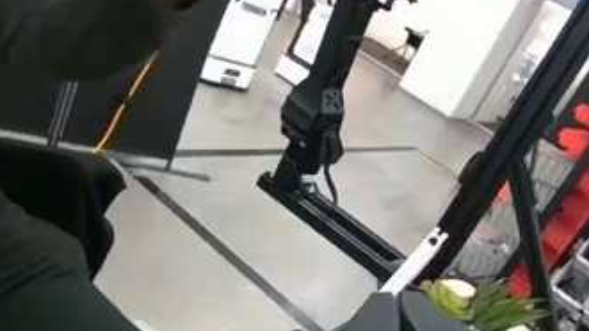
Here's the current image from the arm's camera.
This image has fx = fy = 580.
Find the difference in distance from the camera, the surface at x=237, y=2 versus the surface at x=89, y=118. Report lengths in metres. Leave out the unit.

1.35

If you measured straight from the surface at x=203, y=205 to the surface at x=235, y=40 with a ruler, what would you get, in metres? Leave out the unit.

1.60

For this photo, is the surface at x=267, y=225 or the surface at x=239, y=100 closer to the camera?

surface at x=267, y=225

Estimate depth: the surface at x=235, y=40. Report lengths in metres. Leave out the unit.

3.72

